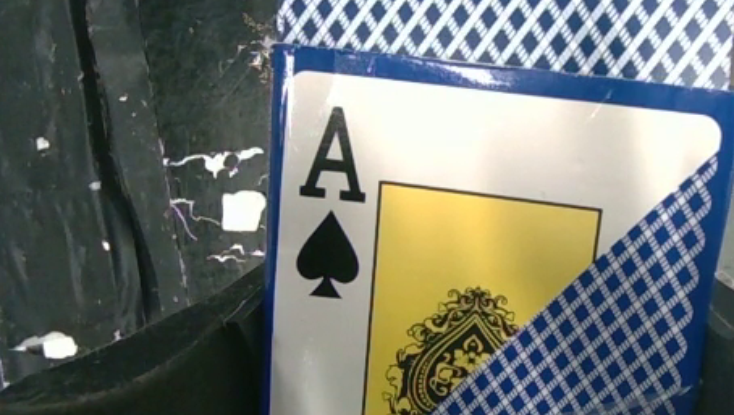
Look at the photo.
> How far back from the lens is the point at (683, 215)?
87 mm.
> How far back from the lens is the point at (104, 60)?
324 mm.
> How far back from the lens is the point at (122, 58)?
322 mm.
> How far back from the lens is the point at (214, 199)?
317 mm.
